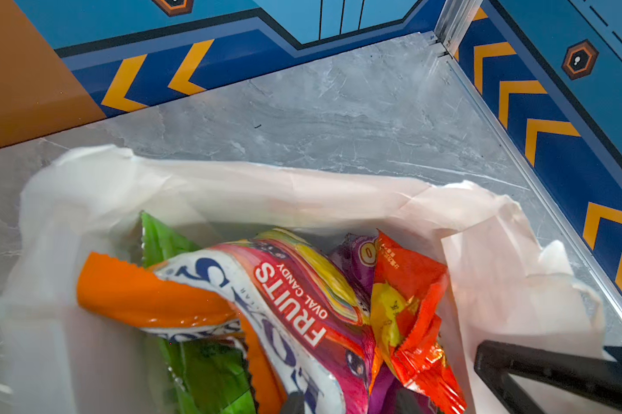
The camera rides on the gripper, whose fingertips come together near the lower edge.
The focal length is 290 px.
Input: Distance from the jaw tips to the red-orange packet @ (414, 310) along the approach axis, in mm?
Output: 64 millimetres
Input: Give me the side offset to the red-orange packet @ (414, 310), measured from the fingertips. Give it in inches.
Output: 1.4 inches right
